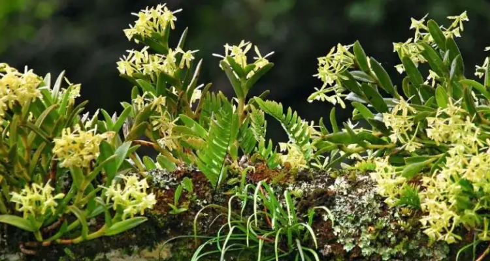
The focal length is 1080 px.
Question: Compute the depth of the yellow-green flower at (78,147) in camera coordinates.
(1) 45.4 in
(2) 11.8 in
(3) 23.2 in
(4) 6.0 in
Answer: (1)

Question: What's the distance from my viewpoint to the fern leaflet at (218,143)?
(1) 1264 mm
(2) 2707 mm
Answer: (1)

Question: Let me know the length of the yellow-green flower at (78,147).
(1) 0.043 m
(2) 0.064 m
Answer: (2)

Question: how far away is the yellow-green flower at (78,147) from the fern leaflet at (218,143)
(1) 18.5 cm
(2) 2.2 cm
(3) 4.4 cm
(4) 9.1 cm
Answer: (1)

